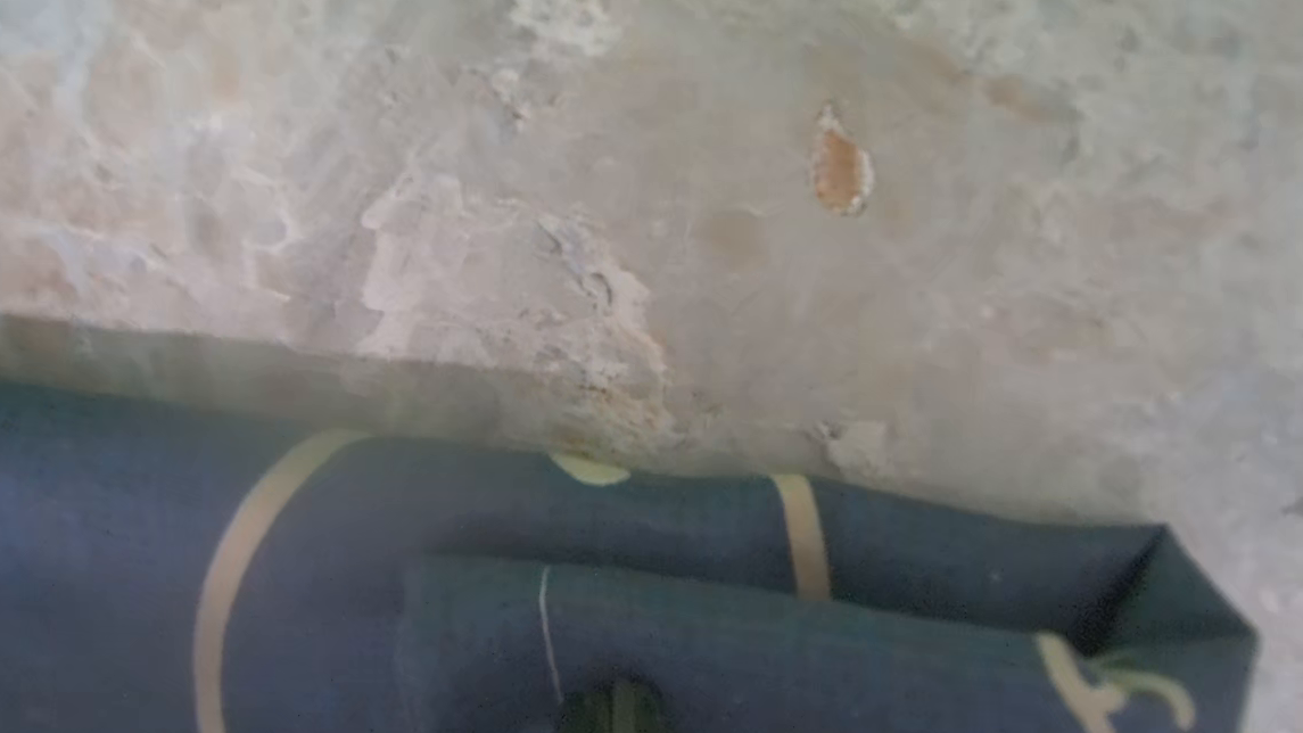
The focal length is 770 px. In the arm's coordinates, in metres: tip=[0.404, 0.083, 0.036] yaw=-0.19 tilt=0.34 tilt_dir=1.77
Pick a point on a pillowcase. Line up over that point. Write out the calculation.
Pillowcase: pixel (906, 685)
Going straight down, the gripper lands at: (638, 609)
Error right in the image ≈ 0.032 m
Error up in the image ≈ 0.010 m, after correcting for the viewing angle (in raw pixels, the point is below the landing spot)
Image right, in the arm's axes = (cos(yaw), sin(yaw)) = (cos(-0.19), sin(-0.19)) = (0.982, -0.189)
Image up, in the arm's axes = (-sin(yaw), cos(yaw)) = (0.189, 0.982)
Move = error right × image right + error up × image up = 0.032 × (0.982, -0.189) + 0.010 × (0.189, 0.982) = (0.033, 0.004) m
Target = tip + move = (0.404, 0.083) + (0.033, 0.004) = (0.437, 0.087) m
Length of the move = √(0.033² + 0.004²) = 0.033 m
Already lined up (within 0.02 m)? 0.033 ≥ 0.02, so no
